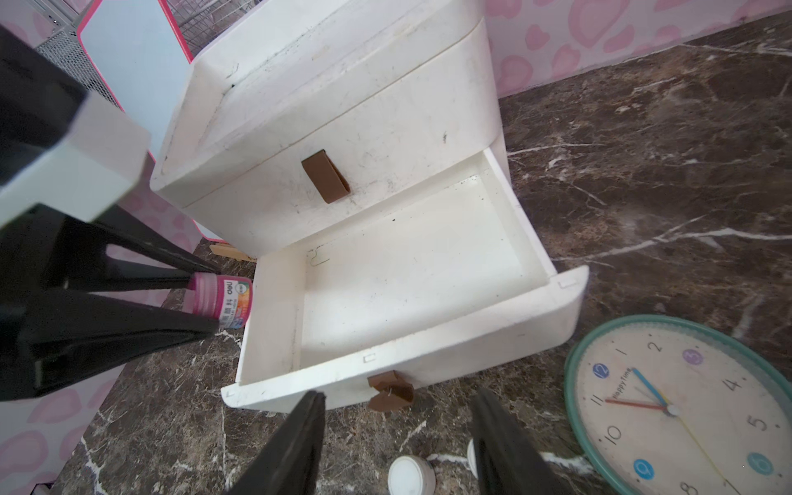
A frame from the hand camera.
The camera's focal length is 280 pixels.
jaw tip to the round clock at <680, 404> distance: 22.2 cm
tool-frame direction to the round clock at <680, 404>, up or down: down
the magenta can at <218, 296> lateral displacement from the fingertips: left by 11.3 cm
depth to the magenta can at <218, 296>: 17.8 cm
